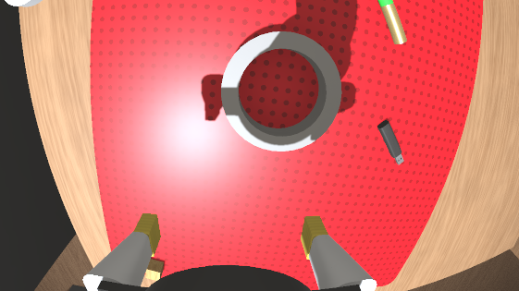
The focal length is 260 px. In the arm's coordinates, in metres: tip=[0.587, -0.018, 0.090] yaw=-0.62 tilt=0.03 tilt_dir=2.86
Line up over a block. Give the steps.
Block: at (155, 270)
Going straight down, the gripper lands at: (235, 151)
Gap right in the picture ~ -0.100 m
Gap up in the picture ~ -0.164 m
Picture right, in the arm's axes = (cos(yaw), sin(yaw)) = (cos(-0.62), sin(-0.62)) = (0.814, -0.581)
Picture up, in the arm's axes = (-sin(yaw), cos(yaw)) = (0.581, 0.814)
Move = gap right * picture right + gap up * picture up = -0.100 * (0.814, -0.581) + (-0.164) * (0.581, 0.814) = (-0.177, -0.075) m
Target = tip + move = (0.587, -0.018) + (-0.177, -0.075) = (0.410, -0.093) m
Distance to move = sqrt((-0.177)**2 + (-0.075)**2) = 0.192 m
Lined up before the move (within 0.02 m)? 0.192 >= 0.02, so no
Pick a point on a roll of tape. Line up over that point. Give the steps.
Roll of tape: at (311, 121)
Going straight down, the gripper lands at: (235, 151)
Gap right in the picture ~ 0.068 m
Gap up in the picture ~ 0.037 m
Picture right, in the arm's axes = (cos(yaw), sin(yaw)) = (cos(-0.62), sin(-0.62)) = (0.814, -0.581)
Picture up, in the arm's axes = (-sin(yaw), cos(yaw)) = (0.581, 0.814)
Move = gap right * picture right + gap up * picture up = 0.068 * (0.814, -0.581) + 0.037 * (0.581, 0.814) = (0.077, -0.009) m
Target = tip + move = (0.587, -0.018) + (0.077, -0.009) = (0.664, -0.027) m
Distance to move = sqrt(0.077**2 + (-0.009)**2) = 0.078 m
Lined up before the move (within 0.02 m)? 0.078 >= 0.02, so no
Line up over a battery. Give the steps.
Battery: at (391, 18)
Going straight down, the gripper lands at: (235, 151)
Gap right in the picture ~ 0.144 m
Gap up in the picture ~ 0.141 m
Picture right, in the arm's axes = (cos(yaw), sin(yaw)) = (cos(-0.62), sin(-0.62)) = (0.814, -0.581)
Picture up, in the arm's axes = (-sin(yaw), cos(yaw)) = (0.581, 0.814)
Move = gap right * picture right + gap up * picture up = 0.144 * (0.814, -0.581) + 0.141 * (0.581, 0.814) = (0.199, 0.031) m
Target = tip + move = (0.587, -0.018) + (0.199, 0.031) = (0.786, 0.013) m
Distance to move = sqrt(0.199**2 + 0.031**2) = 0.201 m
Lined up before the move (within 0.02 m)? 0.201 >= 0.02, so no
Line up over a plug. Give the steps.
Plug: at (390, 141)
Going straight down, the gripper lands at: (235, 151)
Gap right in the picture ~ 0.162 m
Gap up in the picture ~ 0.020 m
Picture right, in the arm's axes = (cos(yaw), sin(yaw)) = (cos(-0.62), sin(-0.62)) = (0.814, -0.581)
Picture up, in the arm's axes = (-sin(yaw), cos(yaw)) = (0.581, 0.814)
Move = gap right * picture right + gap up * picture up = 0.162 * (0.814, -0.581) + 0.020 * (0.581, 0.814) = (0.143, -0.078) m
Target = tip + move = (0.587, -0.018) + (0.143, -0.078) = (0.730, -0.096) m
Distance to move = sqrt(0.143**2 + (-0.078)**2) = 0.163 m
Lined up before the move (within 0.02 m)? 0.163 >= 0.02, so no
